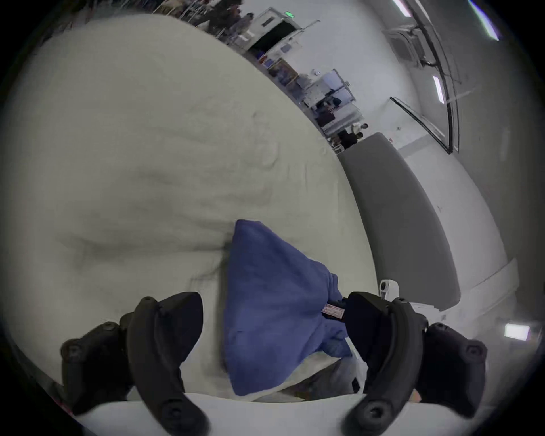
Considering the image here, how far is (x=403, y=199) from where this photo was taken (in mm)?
831

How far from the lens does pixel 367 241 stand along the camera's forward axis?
91.0cm

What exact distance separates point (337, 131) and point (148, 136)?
7119mm

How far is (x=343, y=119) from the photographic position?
5306 mm

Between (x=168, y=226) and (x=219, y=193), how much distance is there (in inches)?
3.51

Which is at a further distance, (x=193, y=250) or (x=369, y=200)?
(x=369, y=200)

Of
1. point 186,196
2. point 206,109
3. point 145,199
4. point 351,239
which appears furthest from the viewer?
point 351,239

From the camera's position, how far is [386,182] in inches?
37.96

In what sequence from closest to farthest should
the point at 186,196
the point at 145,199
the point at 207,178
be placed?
1. the point at 145,199
2. the point at 186,196
3. the point at 207,178

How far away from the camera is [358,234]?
76.5 centimetres

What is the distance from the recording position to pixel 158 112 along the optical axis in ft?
0.559

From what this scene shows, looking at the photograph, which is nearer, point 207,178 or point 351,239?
point 207,178

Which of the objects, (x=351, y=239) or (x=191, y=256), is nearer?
(x=191, y=256)

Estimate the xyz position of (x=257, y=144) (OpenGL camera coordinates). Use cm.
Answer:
(-3.5, 16.9, -34.2)

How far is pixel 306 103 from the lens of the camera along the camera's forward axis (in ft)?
19.712

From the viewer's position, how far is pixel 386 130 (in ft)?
19.845

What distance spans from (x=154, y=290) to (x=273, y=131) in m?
0.485

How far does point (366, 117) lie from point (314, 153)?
312.41 inches

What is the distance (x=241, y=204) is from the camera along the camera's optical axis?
239 millimetres

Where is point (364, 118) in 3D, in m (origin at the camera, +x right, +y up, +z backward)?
(4.331, 4.718, -5.847)

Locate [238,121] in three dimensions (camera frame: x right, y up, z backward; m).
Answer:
(-0.078, 0.222, -0.324)

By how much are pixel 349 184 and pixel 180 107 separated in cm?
129.0

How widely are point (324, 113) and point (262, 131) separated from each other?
694.9 cm
